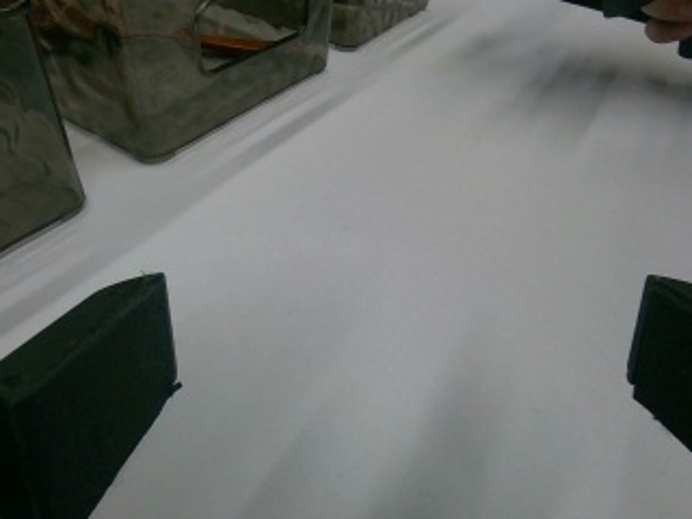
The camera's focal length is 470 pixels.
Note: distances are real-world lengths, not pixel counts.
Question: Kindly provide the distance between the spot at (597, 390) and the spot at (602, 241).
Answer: 8.8 cm

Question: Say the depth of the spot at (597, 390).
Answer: 16.2 cm

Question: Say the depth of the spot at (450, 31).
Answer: 39.0 cm

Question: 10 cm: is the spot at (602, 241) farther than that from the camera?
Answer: Yep

